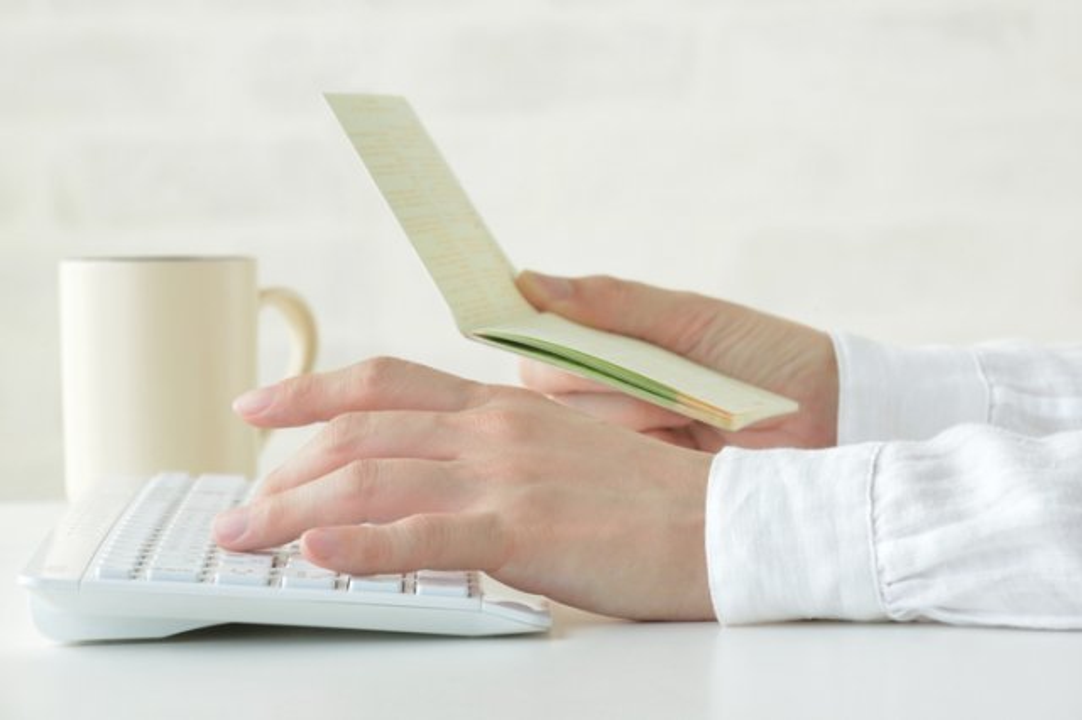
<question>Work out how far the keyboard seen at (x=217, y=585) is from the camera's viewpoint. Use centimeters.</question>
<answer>80.8 cm</answer>
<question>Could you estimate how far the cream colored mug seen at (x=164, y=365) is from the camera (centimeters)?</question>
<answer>110.6 cm</answer>
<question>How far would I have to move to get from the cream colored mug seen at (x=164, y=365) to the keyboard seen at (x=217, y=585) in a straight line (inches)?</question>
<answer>12.3 in</answer>
